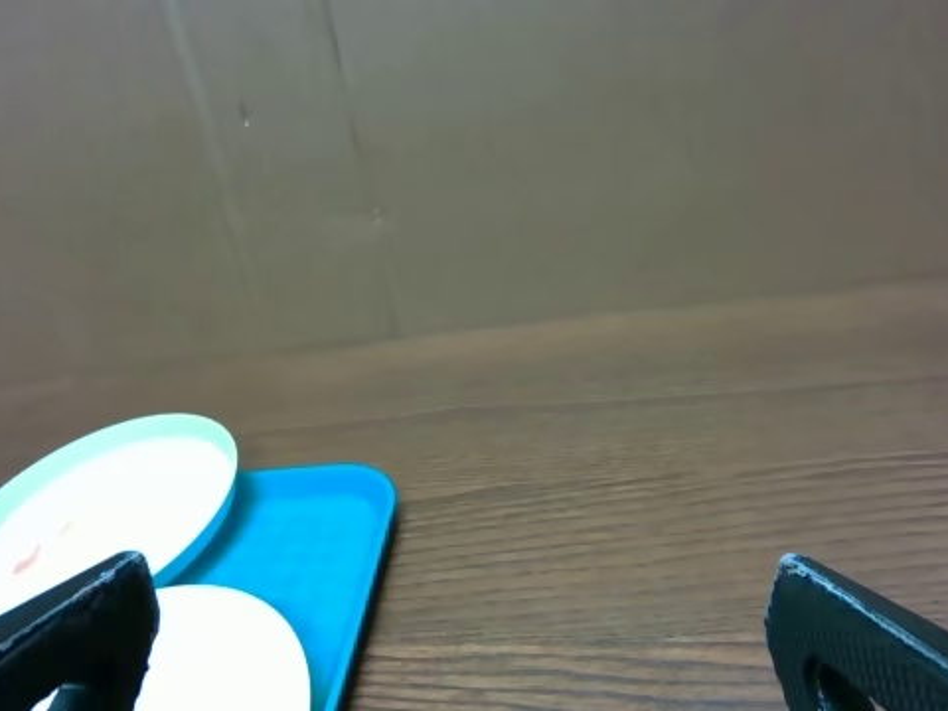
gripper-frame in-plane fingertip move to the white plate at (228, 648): Left 11.4 centimetres, down 19.1 centimetres.
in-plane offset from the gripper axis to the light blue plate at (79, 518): Left 26.4 centimetres, down 21.6 centimetres.
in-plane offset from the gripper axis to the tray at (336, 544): Left 7.5 centimetres, down 19.3 centimetres.
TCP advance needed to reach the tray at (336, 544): 23.0 centimetres.
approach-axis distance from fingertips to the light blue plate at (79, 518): 27.9 centimetres.
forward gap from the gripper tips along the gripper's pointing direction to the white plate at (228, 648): 15.1 centimetres.
